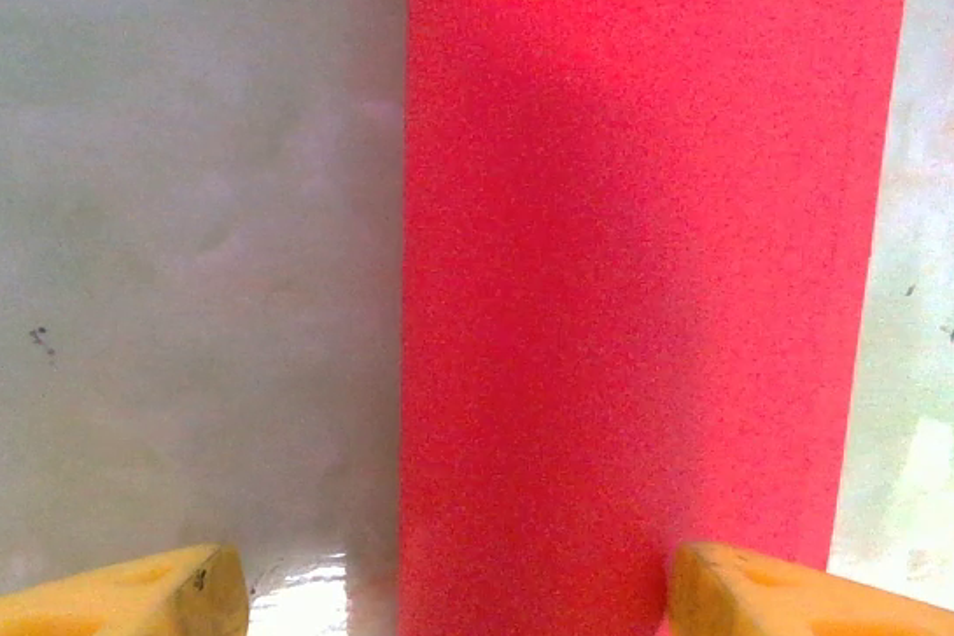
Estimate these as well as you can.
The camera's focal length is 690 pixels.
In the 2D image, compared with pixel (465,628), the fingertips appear higher.
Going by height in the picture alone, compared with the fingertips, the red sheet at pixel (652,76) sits higher.
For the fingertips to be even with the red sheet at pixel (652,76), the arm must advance 3.7 cm.
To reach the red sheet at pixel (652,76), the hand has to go right.
